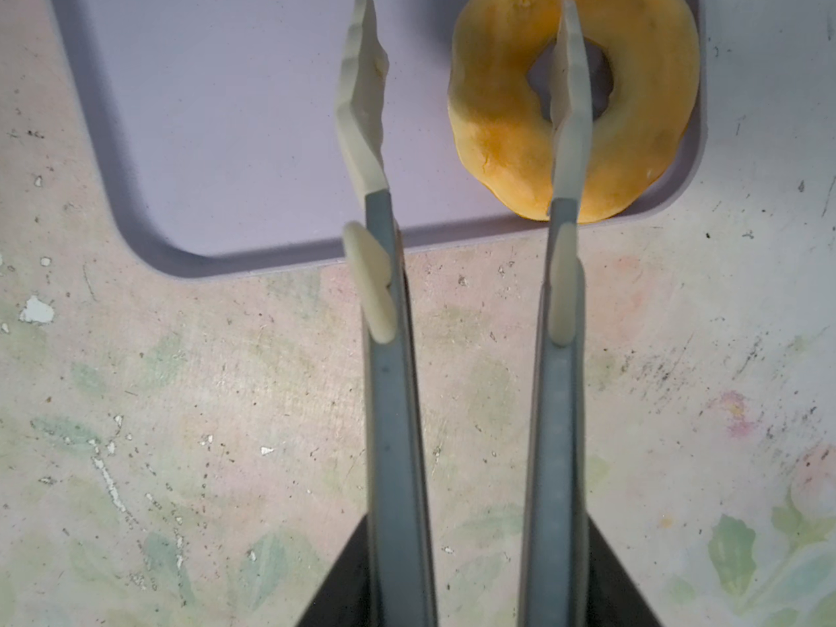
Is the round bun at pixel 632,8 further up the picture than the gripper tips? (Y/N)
Y.
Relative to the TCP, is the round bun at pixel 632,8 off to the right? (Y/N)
Y
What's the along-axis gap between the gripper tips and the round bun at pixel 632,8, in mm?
136 millimeters or so.
